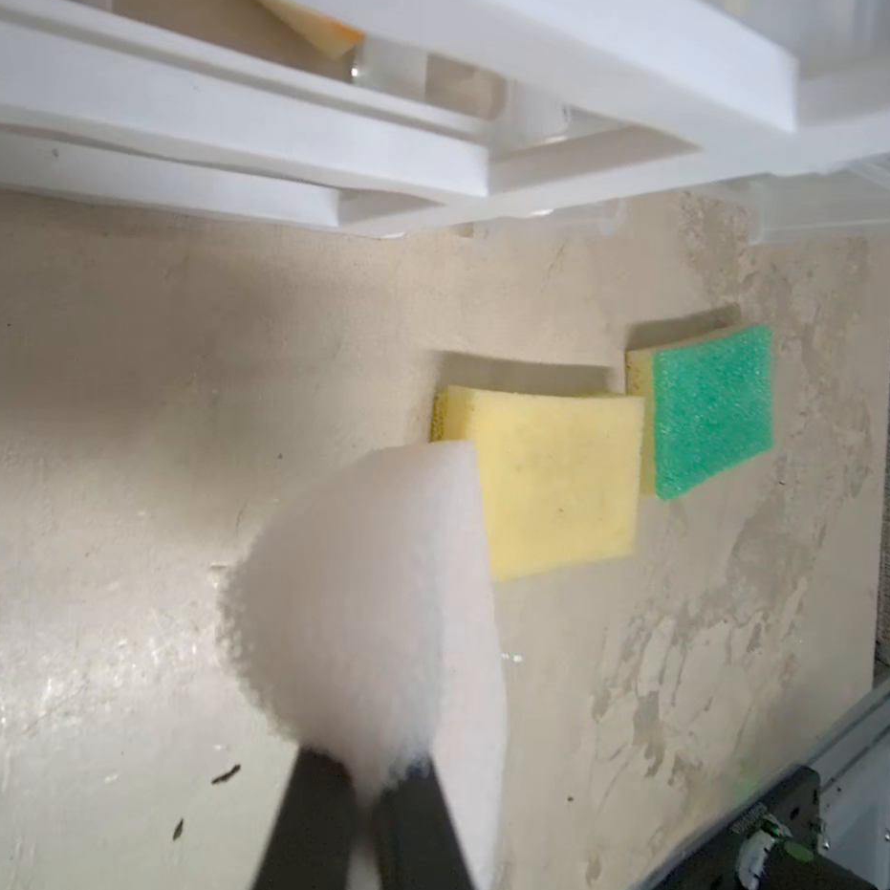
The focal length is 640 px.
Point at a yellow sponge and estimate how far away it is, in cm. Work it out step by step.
Pixel: (559, 446)
Opposite edges: (529, 573), (539, 396)
Apparent size = sqrt((539 - 529)^2 + (573 - 396)^2) = 177 px
True size ≈ 6.7 cm
Depth = focal length * true size / apparent size = 640 * 6.7 / 177 = 24.2 cm
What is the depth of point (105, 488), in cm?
18.2
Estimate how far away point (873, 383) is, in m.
0.532
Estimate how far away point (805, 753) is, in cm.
47.5
